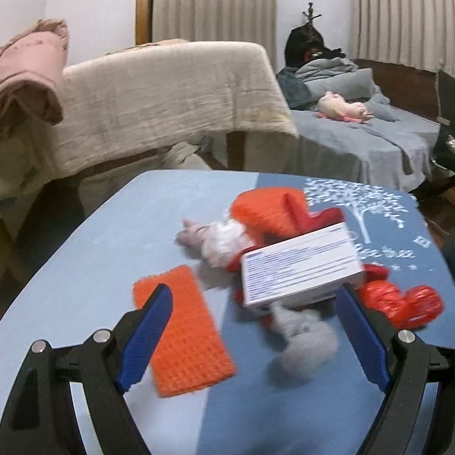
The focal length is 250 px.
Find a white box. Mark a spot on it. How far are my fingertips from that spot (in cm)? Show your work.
Where the fingertips would meet: pixel (254, 289), depth ≈ 13.1 cm
White box: pixel (304, 269), depth ≈ 20.0 cm
Ahead = object depth - fingertip depth = 20.0 - 13.1 = 6.9 cm
Right of the fingertips ≈ 4.2 cm
Down from the fingertips ≈ 0.3 cm
Distance = sqrt(ahead^2 + right^2 + down^2) = sqrt(6.9^2 + 4.2^2 + 0.3^2) = 8.1 cm
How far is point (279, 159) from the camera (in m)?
0.727
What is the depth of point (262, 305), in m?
0.199
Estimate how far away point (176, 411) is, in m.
0.139
